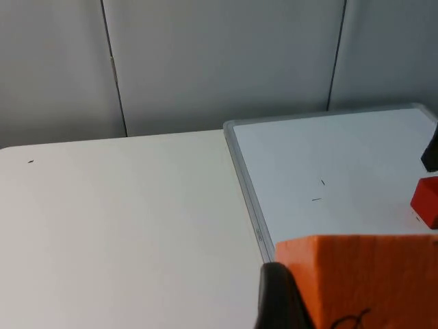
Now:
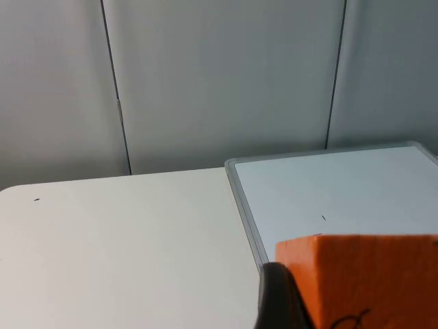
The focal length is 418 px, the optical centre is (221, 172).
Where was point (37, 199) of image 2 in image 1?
[31, 161]
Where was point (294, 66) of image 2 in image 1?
[297, 23]
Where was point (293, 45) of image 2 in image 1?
[297, 0]
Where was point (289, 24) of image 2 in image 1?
out of view
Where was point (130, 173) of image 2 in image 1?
[126, 134]
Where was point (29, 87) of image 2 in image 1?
[18, 44]
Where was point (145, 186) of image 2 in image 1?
[141, 149]
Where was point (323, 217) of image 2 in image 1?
[322, 181]
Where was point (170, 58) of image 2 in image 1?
[165, 13]
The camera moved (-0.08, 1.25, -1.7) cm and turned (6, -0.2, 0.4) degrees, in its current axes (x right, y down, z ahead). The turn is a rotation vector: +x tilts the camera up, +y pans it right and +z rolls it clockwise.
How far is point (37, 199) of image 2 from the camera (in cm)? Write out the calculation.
In image 1: (31, 161)
Lens distortion: small
Corrected for the turn = (31, 161) rotated by (-6, 0.2, -0.4) degrees = (32, 206)
Shift in y = 206 − 199 = 7 px, too small to triangulate
Depth by eye ≈ 74.6 cm
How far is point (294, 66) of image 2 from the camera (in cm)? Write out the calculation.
In image 1: (297, 23)
Lens distortion: small
Corrected for the turn = (297, 23) rotated by (-6, 0.2, -0.4) degrees = (295, 70)
Shift in y = 70 − 66 = 4 px, too small to triangulate
Depth by eye ≈ 76.8 cm
